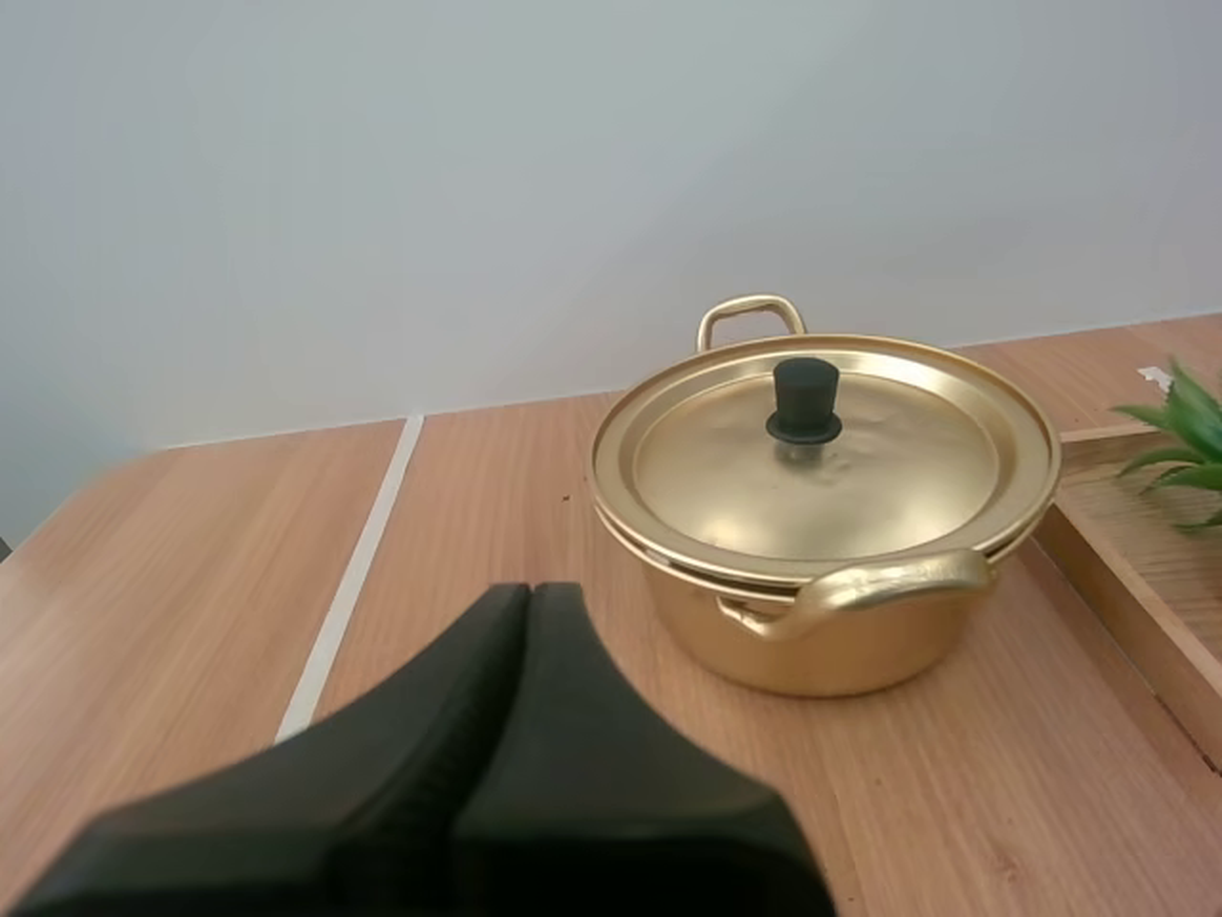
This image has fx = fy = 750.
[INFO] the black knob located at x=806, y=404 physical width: 0.021 meters
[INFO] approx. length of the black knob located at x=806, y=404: 0.033 meters
